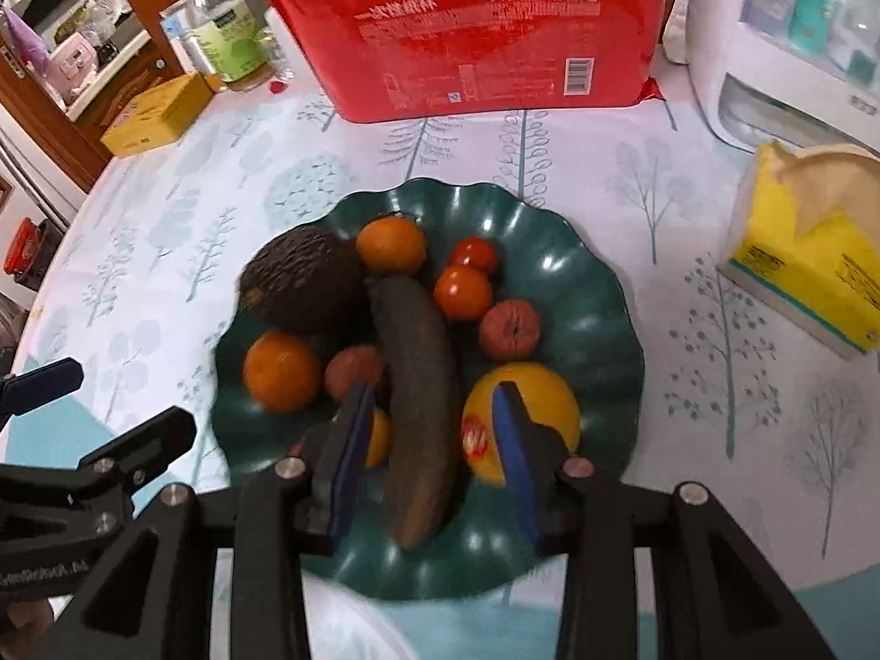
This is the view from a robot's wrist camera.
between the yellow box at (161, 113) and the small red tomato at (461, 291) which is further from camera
The yellow box.
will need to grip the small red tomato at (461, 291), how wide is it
30 mm.
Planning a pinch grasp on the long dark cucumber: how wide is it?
32 mm.
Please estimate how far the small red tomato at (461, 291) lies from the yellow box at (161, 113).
456 mm.
